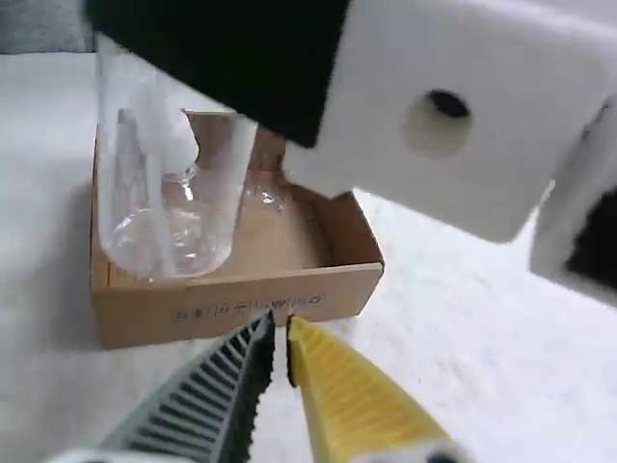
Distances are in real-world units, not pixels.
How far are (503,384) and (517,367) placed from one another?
0.019 metres

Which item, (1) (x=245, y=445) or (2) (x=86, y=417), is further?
(2) (x=86, y=417)

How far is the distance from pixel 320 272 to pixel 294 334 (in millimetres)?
128

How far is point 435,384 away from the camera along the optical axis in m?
0.263

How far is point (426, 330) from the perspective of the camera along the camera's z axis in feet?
0.950

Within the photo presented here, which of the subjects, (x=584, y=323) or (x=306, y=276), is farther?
(x=584, y=323)

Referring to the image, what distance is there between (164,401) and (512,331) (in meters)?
0.279

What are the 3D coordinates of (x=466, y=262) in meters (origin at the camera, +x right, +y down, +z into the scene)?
(0.123, 0.023, 0.342)

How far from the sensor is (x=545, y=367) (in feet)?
0.946

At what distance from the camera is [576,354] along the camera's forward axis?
0.990 feet

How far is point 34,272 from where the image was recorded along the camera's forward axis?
0.256 m

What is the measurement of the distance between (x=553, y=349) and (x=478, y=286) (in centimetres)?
6.3

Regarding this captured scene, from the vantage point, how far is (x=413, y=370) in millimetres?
267

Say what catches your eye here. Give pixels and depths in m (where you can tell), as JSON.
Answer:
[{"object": "box", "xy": [232, 304], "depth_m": 0.240}, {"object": "held bottle", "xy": [165, 206]}]

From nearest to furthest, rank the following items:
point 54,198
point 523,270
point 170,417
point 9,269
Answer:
point 170,417
point 9,269
point 54,198
point 523,270

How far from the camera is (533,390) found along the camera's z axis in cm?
27.5

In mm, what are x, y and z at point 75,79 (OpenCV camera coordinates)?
(-213, -140, 397)

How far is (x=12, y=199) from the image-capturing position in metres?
0.289
